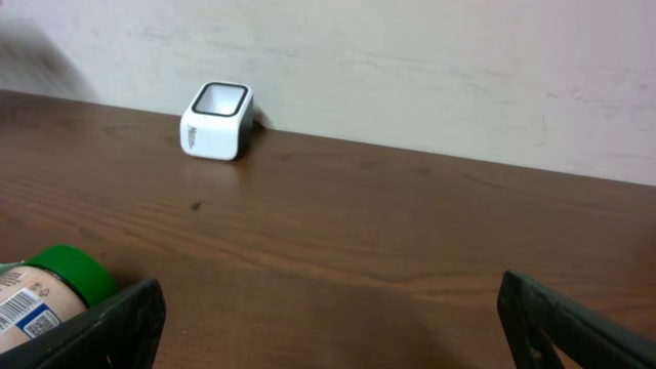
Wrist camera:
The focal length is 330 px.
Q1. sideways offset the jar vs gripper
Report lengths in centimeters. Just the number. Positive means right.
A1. -17.4

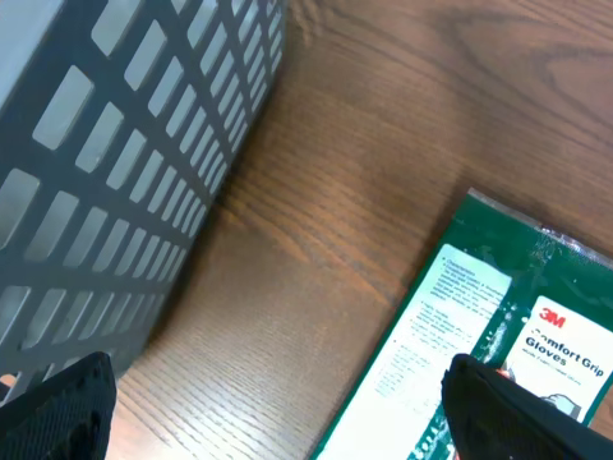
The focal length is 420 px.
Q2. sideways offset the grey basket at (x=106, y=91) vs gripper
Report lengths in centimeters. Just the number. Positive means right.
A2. -6.2

